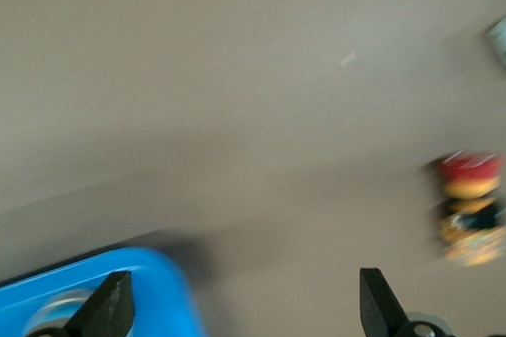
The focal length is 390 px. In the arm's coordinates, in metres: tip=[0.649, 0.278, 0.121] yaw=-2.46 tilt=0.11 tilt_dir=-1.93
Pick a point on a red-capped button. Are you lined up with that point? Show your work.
Red-capped button: at (471, 207)
Where the gripper would land: (239, 206)
Gap right in the picture ≈ 0.169 m
Gap up in the picture ≈ -0.002 m
Picture right, in the arm's axes = (cos(yaw), sin(yaw)) = (cos(-2.46), sin(-2.46)) = (-0.777, -0.630)
Picture up, in the arm's axes = (-sin(yaw), cos(yaw)) = (0.630, -0.777)
Move = gap right × picture right + gap up × picture up = 0.169 × (-0.777, -0.630) + (-0.002) × (0.630, -0.777) = (-0.133, -0.105) m
New position = tip + move = (0.649, 0.278) + (-0.133, -0.105) = (0.516, 0.173) m
Distance to move = √((-0.133)² + (-0.105)²) = 0.169 m
Lined up (within 0.02 m)? 0.169 ≥ 0.02, so no
